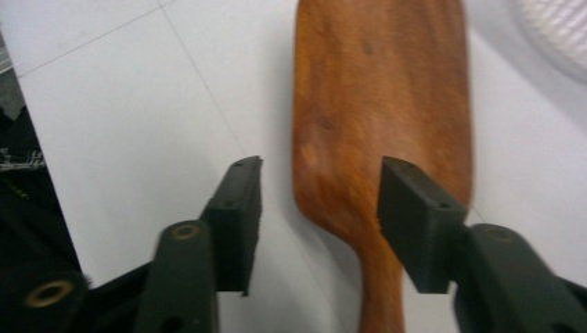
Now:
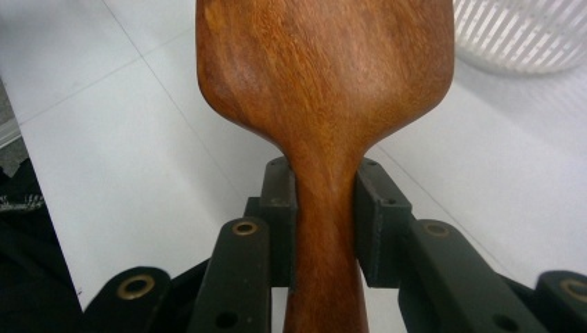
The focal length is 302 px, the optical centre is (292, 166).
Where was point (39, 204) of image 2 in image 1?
[42, 164]
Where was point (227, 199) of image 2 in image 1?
hidden
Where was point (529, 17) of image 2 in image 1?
out of view
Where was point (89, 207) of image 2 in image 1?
[101, 184]
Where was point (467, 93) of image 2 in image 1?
[536, 95]
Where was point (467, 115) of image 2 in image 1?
[532, 122]
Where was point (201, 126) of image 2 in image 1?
[228, 102]
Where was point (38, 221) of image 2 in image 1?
[42, 181]
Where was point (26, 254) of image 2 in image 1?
[33, 224]
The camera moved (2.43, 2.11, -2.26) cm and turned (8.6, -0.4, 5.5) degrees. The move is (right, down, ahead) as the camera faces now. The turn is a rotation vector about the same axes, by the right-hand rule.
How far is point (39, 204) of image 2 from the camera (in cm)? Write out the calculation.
Same point in image 1: (42, 164)
Lens distortion: small
Corrected for the turn = (42, 164) rotated by (-8.6, 0.4, -5.5) degrees = (45, 234)
Disparity in y = 234 − 204 = 30 px
Pixels from centre = 234 − 166 = 68 px
Depth = (focal length × move down − pixels from centre × move ahead) / disparity = (302 × 2.11 − 68 × (-2.26)) / 30 = (637.22 − (-153.68)) / 30 = 790.9 / 30 = 26.4 cm
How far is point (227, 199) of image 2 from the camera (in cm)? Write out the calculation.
Same point in image 1: hidden, so can't triangulate
Depth ≈ 19.2 cm
